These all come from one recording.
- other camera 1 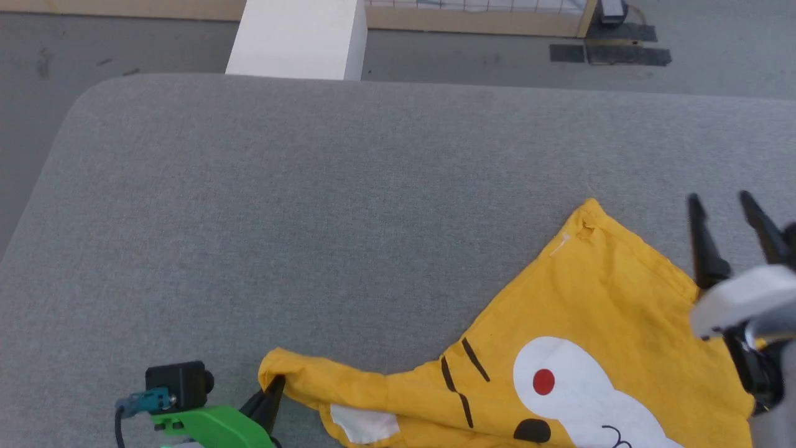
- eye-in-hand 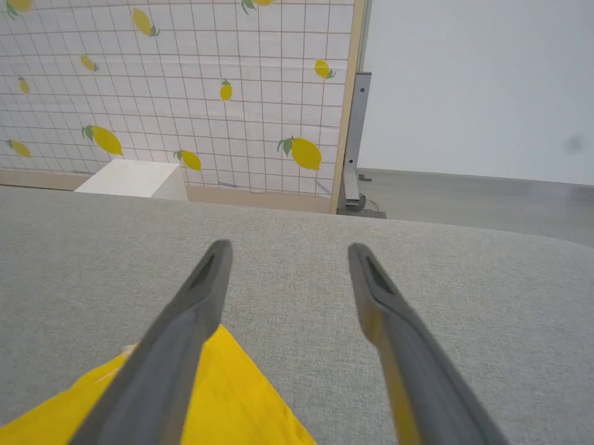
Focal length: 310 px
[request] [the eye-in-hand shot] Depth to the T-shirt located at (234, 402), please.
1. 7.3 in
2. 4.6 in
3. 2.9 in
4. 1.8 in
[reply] 1
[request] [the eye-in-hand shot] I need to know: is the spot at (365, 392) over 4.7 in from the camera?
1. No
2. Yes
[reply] 2
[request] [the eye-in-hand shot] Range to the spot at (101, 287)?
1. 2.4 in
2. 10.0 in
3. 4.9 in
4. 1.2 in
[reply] 2
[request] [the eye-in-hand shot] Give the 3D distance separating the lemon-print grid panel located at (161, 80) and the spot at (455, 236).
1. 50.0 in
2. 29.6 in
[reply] 2
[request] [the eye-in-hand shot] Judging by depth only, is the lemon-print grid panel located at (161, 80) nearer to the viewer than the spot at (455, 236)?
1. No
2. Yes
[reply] 1
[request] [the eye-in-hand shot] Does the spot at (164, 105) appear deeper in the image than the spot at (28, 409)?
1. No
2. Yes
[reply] 2
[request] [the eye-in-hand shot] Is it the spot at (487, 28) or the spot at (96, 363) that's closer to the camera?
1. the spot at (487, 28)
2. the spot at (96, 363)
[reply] 2
